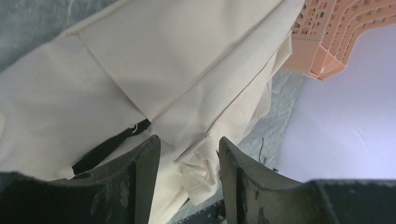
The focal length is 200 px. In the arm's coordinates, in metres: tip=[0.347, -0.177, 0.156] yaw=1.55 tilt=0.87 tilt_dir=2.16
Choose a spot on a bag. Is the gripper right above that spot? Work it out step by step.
Bag: pixel (177, 61)
Going straight down, the gripper lands at: (148, 113)
Error right in the image ~ 0.032 m
Error up in the image ~ 0.045 m
Image right, in the arm's axes = (cos(yaw), sin(yaw)) = (cos(1.55), sin(1.55)) = (0.021, 1.000)
Image up, in the arm's axes = (-sin(yaw), cos(yaw)) = (-1.000, 0.021)
Move = error right * image right + error up * image up = 0.032 * (0.021, 1.000) + 0.045 * (-1.000, 0.021) = (-0.044, 0.033) m
Target = tip + move = (0.347, -0.177) + (-0.044, 0.033) = (0.303, -0.144) m
Length of the move = sqrt((-0.044)**2 + 0.033**2) = 0.055 m
Lined up (within 0.02 m)? 0.055 >= 0.02, so no
